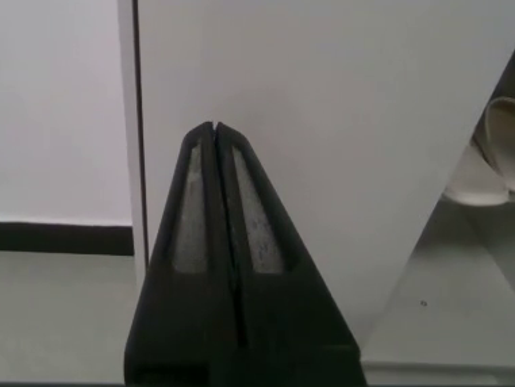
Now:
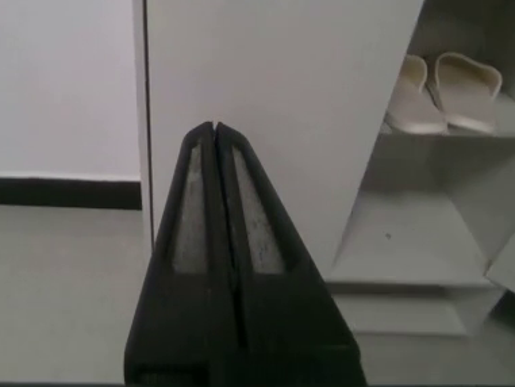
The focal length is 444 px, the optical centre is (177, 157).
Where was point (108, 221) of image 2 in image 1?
[100, 270]
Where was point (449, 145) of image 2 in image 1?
hidden
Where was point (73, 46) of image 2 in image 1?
[57, 82]
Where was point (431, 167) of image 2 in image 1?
[468, 215]
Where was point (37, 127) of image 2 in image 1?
[18, 169]
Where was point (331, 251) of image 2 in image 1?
[361, 334]
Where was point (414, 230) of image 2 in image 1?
[452, 296]
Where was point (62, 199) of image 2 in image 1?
[49, 245]
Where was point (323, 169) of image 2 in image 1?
[357, 252]
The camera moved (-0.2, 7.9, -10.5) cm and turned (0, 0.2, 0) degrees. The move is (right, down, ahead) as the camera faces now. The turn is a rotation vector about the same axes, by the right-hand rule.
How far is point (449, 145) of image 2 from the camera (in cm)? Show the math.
Same point in image 1: hidden, so can't triangulate
Depth ≈ 78.4 cm
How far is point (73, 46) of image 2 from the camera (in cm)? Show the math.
Same point in image 1: (57, 82)
Lens distortion: small
With the camera's turn undone = (57, 82) rotated by (0, -0.2, 0) degrees = (55, 82)
Shift in y = 82 - 46 = 36 px
Pixels from centre = 82 - 157 = -75 px
Depth = (focal length * move down - pixels from centre * move ahead) / shift = (444 * 7.9 - (-75) * (-10.5)) / 36 = (3507.6 - 787.5) / 36 = 2720.1 / 36 = 75.6 cm
